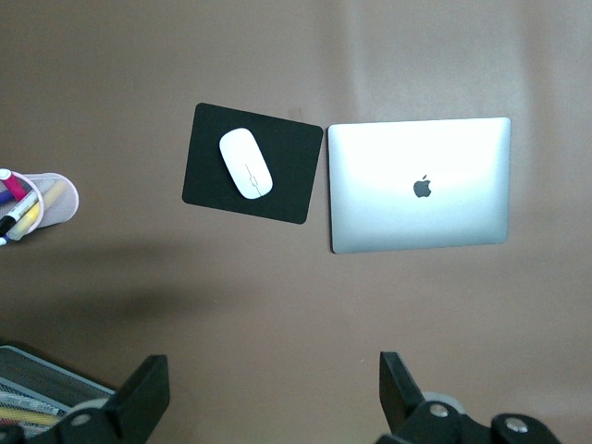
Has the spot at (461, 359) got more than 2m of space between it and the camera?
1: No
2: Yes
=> 1
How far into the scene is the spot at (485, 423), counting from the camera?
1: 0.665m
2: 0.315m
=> 1
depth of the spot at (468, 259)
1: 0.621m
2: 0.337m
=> 1
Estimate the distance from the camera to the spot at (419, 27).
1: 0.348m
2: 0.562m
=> 2
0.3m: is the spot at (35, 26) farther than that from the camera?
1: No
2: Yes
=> 2
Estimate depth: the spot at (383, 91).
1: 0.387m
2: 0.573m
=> 2
